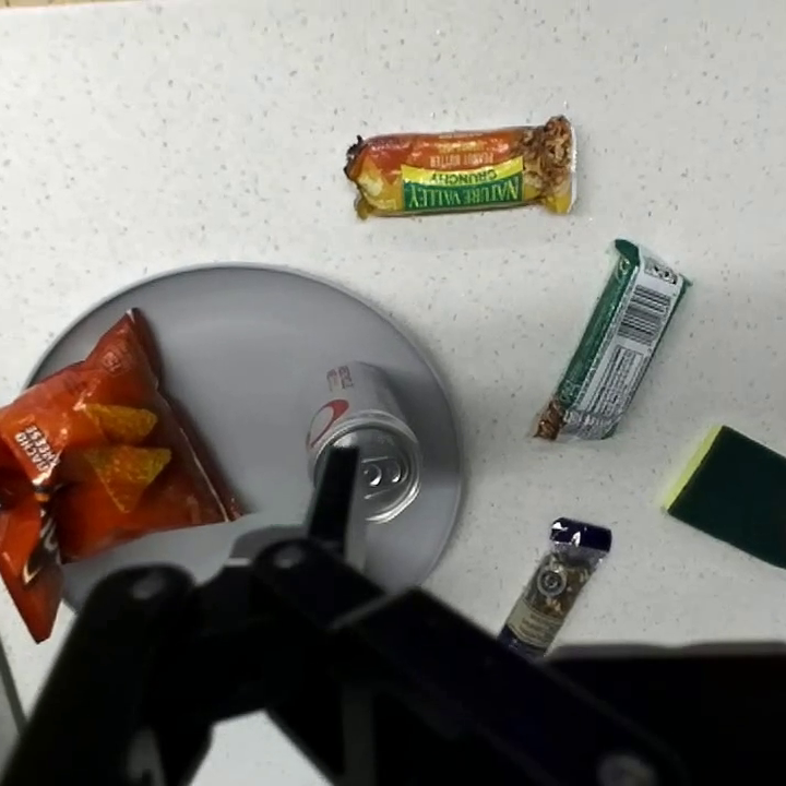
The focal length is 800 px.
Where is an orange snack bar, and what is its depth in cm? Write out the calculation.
Location: (459, 173)
Endpoints: (344, 170), (574, 165)
Apparent size = sqrt((574 - 344)**2 + (170 - 165)**2) = 230 px
Actual size ~ 12.8 cm
Depth = focal length * actual size / apparent size = 800 * 12.8 / 230 = 44.5 cm
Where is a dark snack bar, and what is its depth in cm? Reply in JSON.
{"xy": [549, 588], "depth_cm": 55.0}
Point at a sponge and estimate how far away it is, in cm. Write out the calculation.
Location: (739, 498)
Endpoints: (726, 542), (772, 450)
Apparent size = sqrt((772 - 726)**2 + (542 - 450)**2) = 103 px
Actual size ~ 7.1 cm
Depth = focal length * actual size / apparent size = 800 * 7.1 / 103 = 55.1 cm
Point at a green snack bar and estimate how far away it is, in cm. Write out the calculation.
Location: (618, 347)
Endpoints: (576, 438), (654, 256)
Apparent size = sqrt((654 - 576)**2 + (438 - 256)**2) = 198 px
Actual size ~ 12.2 cm
Depth = focal length * actual size / apparent size = 800 * 12.2 / 198 = 49.3 cm
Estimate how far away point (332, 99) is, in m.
0.43
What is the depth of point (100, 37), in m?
0.41
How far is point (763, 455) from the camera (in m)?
0.54
